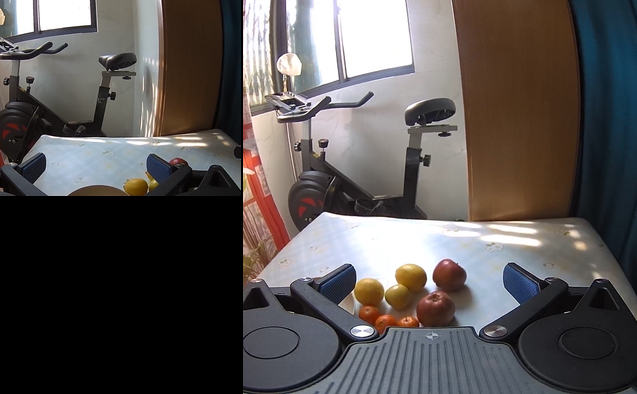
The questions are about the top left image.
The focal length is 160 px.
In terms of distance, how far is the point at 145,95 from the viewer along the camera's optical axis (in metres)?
1.007

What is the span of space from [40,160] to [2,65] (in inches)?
53.15

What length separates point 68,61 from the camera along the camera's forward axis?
118.3 cm

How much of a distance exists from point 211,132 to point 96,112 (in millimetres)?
688

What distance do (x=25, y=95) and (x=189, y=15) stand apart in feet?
3.332

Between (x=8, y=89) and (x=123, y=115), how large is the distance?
100.1 cm

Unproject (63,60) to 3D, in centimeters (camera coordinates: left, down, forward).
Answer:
(42.2, -29.5, 117.3)

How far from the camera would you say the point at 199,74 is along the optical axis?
2.223 ft

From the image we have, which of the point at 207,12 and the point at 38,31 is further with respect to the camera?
the point at 38,31

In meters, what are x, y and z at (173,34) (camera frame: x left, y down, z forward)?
(-0.221, -0.261, 0.612)

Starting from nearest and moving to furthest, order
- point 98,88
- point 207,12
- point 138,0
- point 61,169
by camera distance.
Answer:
point 61,169, point 207,12, point 138,0, point 98,88

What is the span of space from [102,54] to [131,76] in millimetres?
279

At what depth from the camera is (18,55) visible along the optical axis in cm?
66.1

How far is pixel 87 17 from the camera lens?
4.085 feet

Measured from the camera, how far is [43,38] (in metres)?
1.097

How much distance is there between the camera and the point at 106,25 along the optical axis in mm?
1135

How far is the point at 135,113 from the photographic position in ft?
4.302

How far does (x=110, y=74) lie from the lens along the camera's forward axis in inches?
37.84

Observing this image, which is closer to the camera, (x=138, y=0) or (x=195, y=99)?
(x=195, y=99)

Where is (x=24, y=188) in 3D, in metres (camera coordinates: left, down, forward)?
(0.045, 0.043, 0.060)

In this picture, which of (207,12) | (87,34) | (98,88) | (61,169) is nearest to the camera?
(61,169)

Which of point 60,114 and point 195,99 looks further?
point 60,114

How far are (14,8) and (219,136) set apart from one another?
174.9 cm
